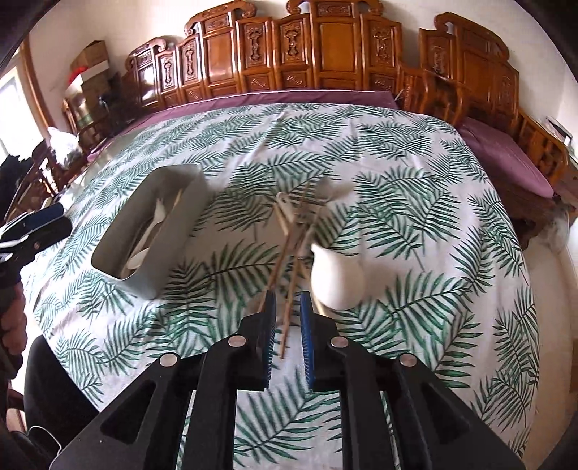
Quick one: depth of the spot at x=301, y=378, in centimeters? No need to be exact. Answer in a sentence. The spot at x=301, y=378 sits 18 cm from the camera.
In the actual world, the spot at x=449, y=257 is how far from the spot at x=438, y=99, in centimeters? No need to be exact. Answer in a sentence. The actual distance between the spot at x=449, y=257 and the spot at x=438, y=99 is close to 74 cm.
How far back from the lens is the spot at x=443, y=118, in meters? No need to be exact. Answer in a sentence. The spot at x=443, y=118 appears at a camera distance of 0.59 m.
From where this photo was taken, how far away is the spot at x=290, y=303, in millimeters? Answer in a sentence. In this image, the depth of the spot at x=290, y=303 is roughly 222 mm.
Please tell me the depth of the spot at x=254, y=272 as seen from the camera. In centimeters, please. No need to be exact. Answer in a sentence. The spot at x=254, y=272 is at a depth of 25 cm.
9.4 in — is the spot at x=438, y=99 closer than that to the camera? nope
